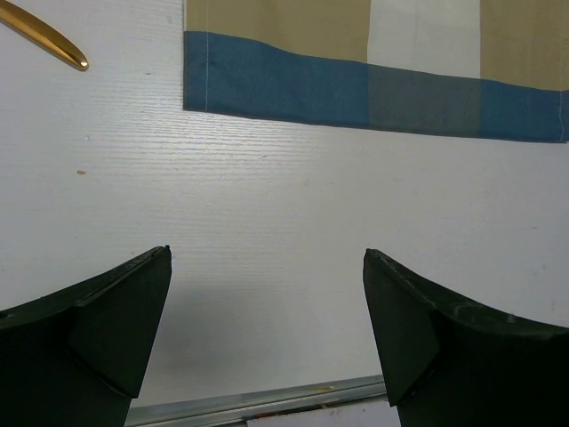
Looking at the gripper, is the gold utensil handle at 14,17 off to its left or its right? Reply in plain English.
The side of the gripper that the gold utensil handle at 14,17 is on is the left.
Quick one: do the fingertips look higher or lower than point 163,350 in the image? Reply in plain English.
The fingertips are higher in the image.
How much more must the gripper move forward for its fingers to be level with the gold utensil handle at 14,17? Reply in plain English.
Moving straight along its axis, the tool tip reaches the level of the gold utensil handle at 14,17 after 20.8 cm.
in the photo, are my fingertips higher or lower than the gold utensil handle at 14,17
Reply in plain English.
In the photo, the fingertips appear lower than the gold utensil handle at 14,17.
